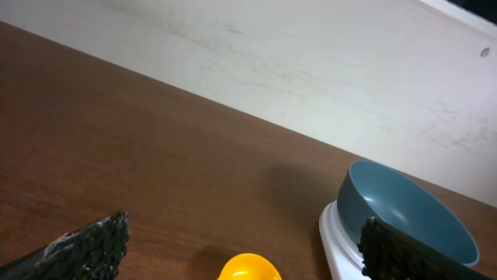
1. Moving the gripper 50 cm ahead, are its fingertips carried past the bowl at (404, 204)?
yes
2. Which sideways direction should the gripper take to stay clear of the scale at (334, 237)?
left
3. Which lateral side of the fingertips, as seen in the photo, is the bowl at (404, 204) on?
right
